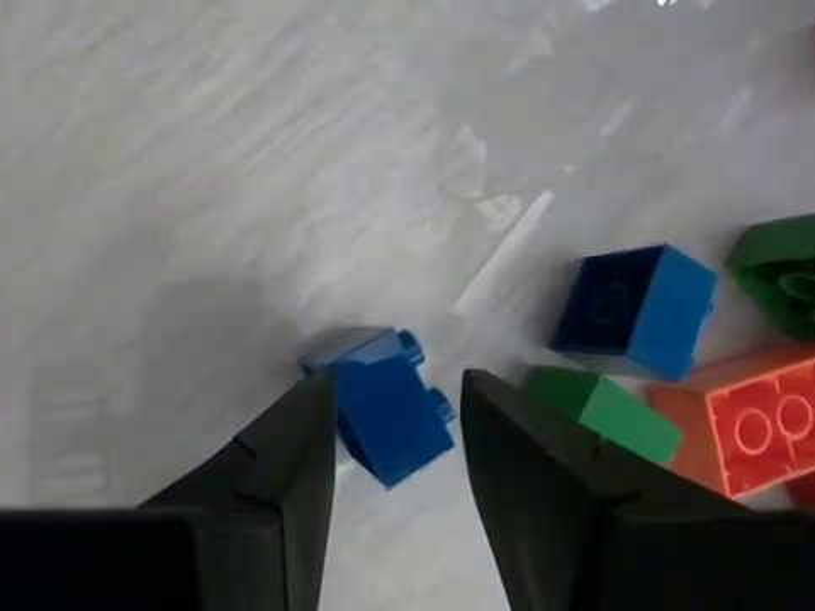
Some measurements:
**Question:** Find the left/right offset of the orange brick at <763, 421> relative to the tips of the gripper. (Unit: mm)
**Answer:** 115 millimetres right.

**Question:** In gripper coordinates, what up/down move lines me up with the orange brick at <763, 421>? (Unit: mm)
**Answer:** You'd move 33 millimetres down.

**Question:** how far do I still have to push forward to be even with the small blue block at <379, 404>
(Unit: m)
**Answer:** Something like 0.013 metres.

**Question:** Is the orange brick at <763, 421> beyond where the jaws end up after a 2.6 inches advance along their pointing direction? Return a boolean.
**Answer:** false

